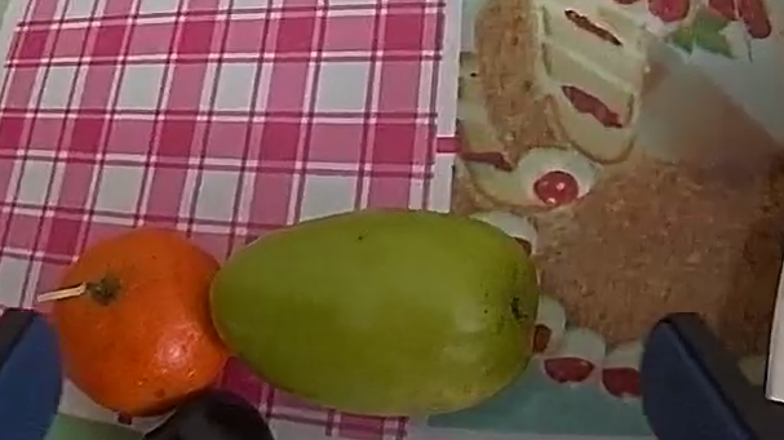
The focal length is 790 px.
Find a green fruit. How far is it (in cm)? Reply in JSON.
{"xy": [388, 310], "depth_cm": 11.9}
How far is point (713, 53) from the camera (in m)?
0.15
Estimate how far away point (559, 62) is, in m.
0.16
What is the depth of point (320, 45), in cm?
17.9
